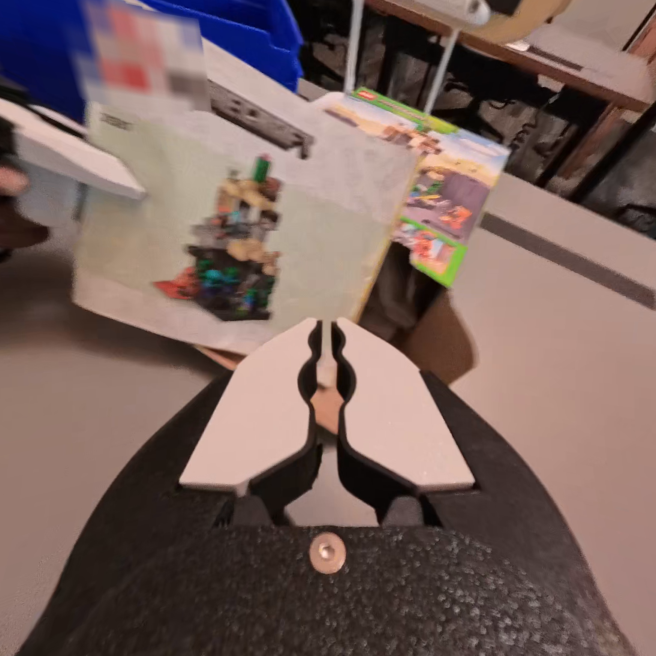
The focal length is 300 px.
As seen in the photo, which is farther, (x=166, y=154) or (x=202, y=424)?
(x=166, y=154)

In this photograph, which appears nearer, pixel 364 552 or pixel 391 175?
pixel 364 552

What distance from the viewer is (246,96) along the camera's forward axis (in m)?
0.173

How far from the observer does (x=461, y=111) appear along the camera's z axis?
6.700ft

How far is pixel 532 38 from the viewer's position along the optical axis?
4.405 feet

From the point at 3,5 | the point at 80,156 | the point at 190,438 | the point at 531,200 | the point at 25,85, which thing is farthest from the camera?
the point at 531,200

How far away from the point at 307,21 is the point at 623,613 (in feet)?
8.292

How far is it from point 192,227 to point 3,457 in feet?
0.609

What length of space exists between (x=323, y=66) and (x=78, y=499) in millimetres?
2716

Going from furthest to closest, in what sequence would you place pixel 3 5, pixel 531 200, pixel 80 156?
pixel 531 200 > pixel 3 5 > pixel 80 156

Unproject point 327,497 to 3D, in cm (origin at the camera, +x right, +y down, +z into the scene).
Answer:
(0.0, 11.7, 20.2)

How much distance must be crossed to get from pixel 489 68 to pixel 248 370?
180.6cm

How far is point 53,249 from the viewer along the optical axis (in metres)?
0.279

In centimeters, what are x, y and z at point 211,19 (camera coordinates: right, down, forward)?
(-10.7, -28.1, 29.0)

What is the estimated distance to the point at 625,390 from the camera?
302mm

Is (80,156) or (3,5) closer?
(80,156)

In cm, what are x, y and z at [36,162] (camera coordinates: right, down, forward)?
(-15.5, -8.7, 16.4)

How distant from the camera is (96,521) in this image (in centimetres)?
5.5

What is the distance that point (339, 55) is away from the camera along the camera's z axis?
2630mm

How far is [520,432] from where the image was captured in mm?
255

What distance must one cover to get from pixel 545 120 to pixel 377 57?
1641 mm

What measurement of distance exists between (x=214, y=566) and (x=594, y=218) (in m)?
0.661

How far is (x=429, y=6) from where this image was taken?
374 mm
